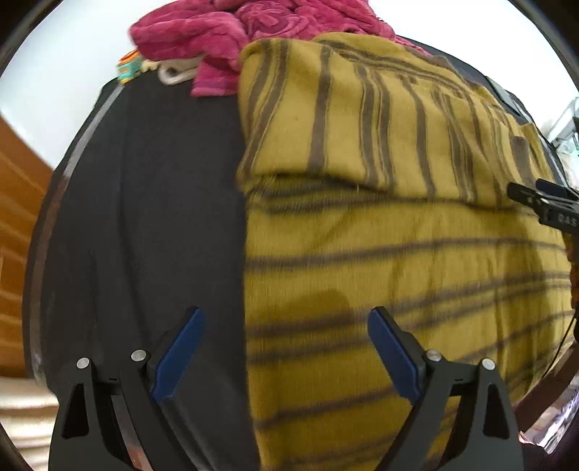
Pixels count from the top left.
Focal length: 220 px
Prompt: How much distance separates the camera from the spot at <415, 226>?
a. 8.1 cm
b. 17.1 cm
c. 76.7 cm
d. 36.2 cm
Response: b

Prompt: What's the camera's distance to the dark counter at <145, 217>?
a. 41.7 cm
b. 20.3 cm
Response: b

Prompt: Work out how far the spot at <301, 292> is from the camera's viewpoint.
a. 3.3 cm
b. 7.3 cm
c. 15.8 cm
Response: c

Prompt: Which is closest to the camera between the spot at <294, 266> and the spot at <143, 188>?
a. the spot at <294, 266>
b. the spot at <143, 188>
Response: a

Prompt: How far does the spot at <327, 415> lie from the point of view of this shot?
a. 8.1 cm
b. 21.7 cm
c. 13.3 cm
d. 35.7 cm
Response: c

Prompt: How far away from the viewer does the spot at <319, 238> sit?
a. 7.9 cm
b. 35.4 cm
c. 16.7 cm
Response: c

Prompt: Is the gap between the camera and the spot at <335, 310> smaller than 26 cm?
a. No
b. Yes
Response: b

